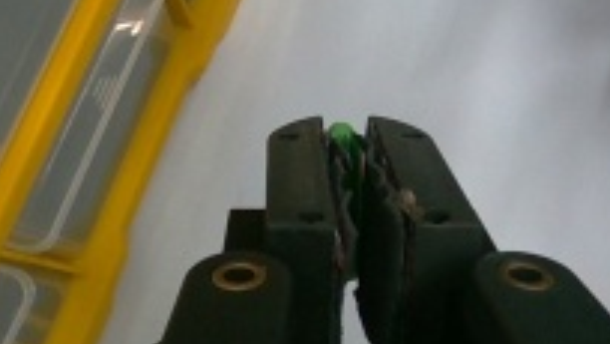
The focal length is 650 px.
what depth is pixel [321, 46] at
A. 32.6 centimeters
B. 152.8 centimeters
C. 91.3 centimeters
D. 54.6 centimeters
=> A
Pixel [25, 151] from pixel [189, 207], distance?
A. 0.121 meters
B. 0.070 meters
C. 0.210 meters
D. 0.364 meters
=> A
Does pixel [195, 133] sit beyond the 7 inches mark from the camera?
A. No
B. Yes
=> B
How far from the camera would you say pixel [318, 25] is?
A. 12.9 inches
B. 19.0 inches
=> A
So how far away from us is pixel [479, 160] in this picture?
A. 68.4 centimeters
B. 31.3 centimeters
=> B
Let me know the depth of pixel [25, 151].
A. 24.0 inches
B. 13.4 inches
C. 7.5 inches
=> C
